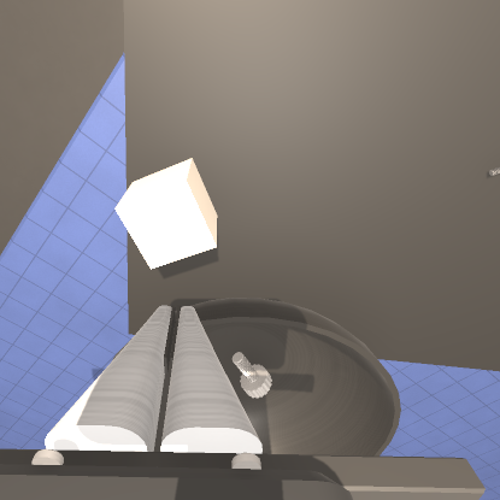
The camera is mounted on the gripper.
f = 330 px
If the hand keeps moving straight where it points, how far until the fingertips are level with the bolt at pixel 253,376, in millimeters? Answer: 61
The bowl at pixel 306,377 is on the left or the right of the end effector? Answer: right
To reach the block at pixel 170,215, how far do I go left or right, up or down, forward or back, in millimeters? Answer: left by 6 / up by 16 / forward by 42
fingers to the spot at pixel 210,180 how far
(in millimeters) Answer: 78
sideways move needed to align with the bolt at pixel 253,376, in millimeters? Answer: right by 38
How far ahead of the fingertips is the bowl at pixel 306,377, measured along the gripper's pointing direction, in millimeters? Answer: 71
For pointing straight at the bolt at pixel 253,376, is the needed shift up or down in the camera frame? Answer: down
Which way is the spot at pixel 260,42 from the hand, and how far along each of the hand's axes, in millimeters? Answer: right by 31 / up by 79 / forward by 72
